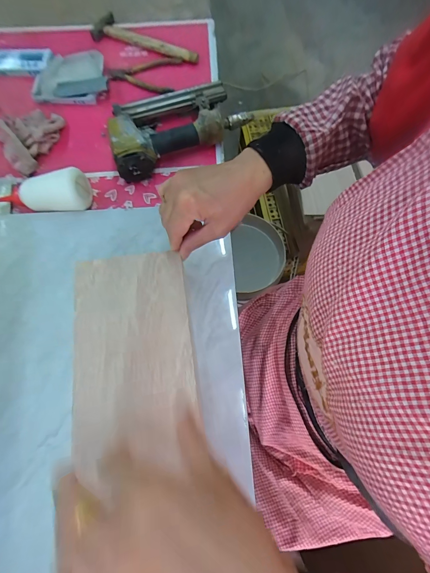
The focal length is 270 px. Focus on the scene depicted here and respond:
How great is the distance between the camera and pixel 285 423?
1.244 feet

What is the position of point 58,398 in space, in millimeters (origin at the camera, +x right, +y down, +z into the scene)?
(-205, 148, 358)

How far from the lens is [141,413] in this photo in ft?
0.89

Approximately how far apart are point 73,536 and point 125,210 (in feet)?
1.33

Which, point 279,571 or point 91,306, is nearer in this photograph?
point 279,571

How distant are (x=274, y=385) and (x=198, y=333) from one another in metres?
0.13

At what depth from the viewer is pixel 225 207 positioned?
0.915 ft

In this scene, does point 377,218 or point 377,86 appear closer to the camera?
point 377,218

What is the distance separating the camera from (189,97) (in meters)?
0.50

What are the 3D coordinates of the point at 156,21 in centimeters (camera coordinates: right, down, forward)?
(-13.6, -61.5, 63.1)

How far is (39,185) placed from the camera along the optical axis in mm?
421

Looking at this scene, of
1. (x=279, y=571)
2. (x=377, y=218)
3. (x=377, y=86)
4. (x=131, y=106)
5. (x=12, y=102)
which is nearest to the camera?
(x=279, y=571)

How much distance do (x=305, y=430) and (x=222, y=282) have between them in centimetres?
22.9

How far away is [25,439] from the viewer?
346 millimetres

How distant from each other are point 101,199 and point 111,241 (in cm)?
10.0

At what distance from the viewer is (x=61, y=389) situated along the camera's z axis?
36.2cm

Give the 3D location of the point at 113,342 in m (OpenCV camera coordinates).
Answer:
(-0.108, 0.060, 0.291)

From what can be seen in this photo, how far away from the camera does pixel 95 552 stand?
0.489 ft

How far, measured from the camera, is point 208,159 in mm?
514

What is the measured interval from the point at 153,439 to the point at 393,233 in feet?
0.85

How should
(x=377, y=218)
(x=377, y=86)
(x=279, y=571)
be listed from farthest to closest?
(x=377, y=86)
(x=377, y=218)
(x=279, y=571)

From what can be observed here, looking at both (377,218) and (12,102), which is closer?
(377,218)

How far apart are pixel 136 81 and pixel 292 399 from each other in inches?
26.29
